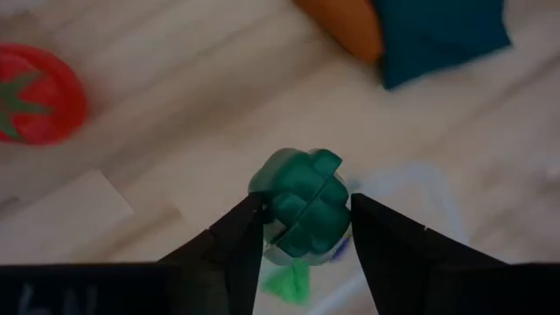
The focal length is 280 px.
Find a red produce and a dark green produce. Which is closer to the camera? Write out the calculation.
Red produce: at (39, 105), depth ≈ 13.7 cm
Dark green produce: at (302, 206), depth ≈ 9.5 cm
Comparison: 9.5 < 13.7
Closer: dark green produce
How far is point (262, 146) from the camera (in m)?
0.22
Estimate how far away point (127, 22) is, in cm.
17.7
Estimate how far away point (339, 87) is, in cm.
22.8
